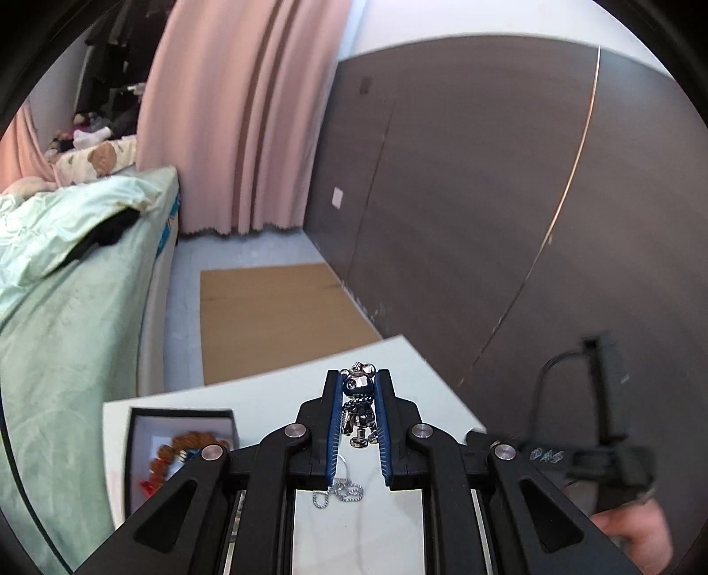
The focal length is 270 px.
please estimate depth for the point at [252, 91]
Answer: 97.5 cm.
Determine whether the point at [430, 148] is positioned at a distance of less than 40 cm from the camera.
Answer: No.
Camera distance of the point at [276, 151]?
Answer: 126.7 cm.
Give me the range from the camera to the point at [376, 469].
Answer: 24.7 cm.
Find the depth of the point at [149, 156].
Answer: 95.6 cm.
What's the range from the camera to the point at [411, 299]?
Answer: 91.1 cm.
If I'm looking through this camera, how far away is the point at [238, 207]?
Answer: 135.7 cm.
